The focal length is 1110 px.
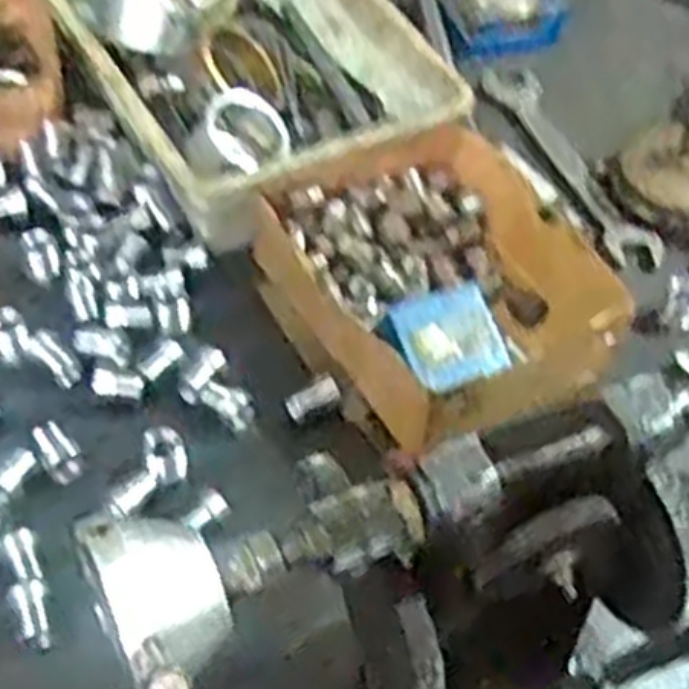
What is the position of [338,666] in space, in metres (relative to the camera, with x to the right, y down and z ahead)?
(-0.002, 0.133, 0.450)

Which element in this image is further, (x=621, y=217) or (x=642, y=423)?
(x=621, y=217)

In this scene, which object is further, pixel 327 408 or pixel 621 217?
pixel 621 217

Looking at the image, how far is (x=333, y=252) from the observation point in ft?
1.919

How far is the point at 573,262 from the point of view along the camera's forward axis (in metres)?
0.593

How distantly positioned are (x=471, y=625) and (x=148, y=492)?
15.2 cm

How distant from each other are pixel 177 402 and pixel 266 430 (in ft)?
0.149

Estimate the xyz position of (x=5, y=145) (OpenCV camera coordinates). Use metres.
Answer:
(-0.189, -0.110, 0.620)

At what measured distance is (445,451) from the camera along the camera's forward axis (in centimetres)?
32.6

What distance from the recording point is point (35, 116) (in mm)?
615

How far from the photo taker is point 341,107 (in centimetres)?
65.9

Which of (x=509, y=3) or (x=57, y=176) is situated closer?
(x=57, y=176)

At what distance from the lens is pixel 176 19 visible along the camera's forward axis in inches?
25.63

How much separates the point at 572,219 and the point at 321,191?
0.152m

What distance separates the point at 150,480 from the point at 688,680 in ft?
0.824

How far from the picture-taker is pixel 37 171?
614 millimetres

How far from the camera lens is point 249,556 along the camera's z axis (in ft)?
1.005

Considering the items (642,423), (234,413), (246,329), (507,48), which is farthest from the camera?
(507,48)

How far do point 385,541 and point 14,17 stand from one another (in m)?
0.511

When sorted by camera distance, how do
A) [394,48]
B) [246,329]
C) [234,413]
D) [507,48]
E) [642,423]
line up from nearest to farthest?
[642,423] → [234,413] → [246,329] → [394,48] → [507,48]

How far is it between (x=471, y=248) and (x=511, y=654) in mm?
229

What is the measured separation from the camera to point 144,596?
0.914 ft

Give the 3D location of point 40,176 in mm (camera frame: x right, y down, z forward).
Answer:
(-168, -92, 614)
